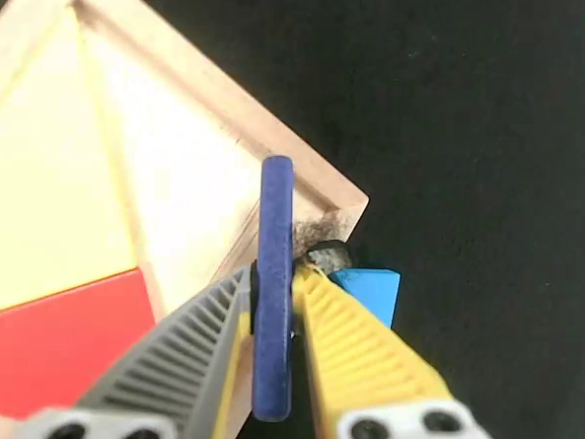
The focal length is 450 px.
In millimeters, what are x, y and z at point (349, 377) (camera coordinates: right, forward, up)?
(11, 86, -30)

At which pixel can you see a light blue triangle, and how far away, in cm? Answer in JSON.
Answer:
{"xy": [368, 291], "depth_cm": 18.2}

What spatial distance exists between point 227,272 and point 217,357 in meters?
0.061

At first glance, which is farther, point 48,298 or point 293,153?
point 293,153

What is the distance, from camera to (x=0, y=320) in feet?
0.387

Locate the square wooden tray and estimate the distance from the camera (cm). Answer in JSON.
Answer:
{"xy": [309, 175], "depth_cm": 15.7}

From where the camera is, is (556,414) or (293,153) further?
(556,414)

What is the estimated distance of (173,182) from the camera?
0.137 m

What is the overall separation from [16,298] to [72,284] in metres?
0.014

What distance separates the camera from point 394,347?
95 mm

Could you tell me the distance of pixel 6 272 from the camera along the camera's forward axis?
11.8 cm

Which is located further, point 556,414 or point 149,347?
point 556,414

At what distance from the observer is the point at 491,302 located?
238mm

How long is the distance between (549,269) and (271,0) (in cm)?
21.8

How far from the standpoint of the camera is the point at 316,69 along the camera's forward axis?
0.528ft

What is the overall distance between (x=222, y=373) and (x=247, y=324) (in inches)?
0.85

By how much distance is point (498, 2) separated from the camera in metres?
0.206

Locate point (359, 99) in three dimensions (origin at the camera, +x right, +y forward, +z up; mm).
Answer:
(26, 173, 46)

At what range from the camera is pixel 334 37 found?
0.535 ft
